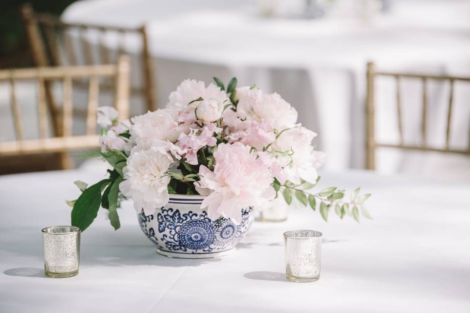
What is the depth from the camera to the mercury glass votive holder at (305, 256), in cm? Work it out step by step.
Edges: (302, 229), (302, 282)
True span parallel to the image plane ≈ 6.4 cm
Span in the image = 282 − 229 = 53 px
Focal length ≈ 1290 px
Distance from the camera = focal length × true span / span in the image = 1290 × 6.4 / 53 = 155.8 cm
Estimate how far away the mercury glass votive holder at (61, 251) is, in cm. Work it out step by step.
Edges: (61, 225), (61, 278)
True span parallel to the image plane ≈ 6.5 cm
Span in the image = 278 − 225 = 53 px
Distance from the camera = focal length × true span / span in the image = 1290 × 6.5 / 53 = 158.2 cm
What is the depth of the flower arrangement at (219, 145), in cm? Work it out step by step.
Edges: (70, 205), (367, 194)
True span parallel to the image plane ≈ 37.6 cm
Span in the image = √((367 − 70)² + (205 − 194)²) = 297 px
Distance from the camera = focal length × true span / span in the image = 1290 × 37.6 / 297 = 163.3 cm
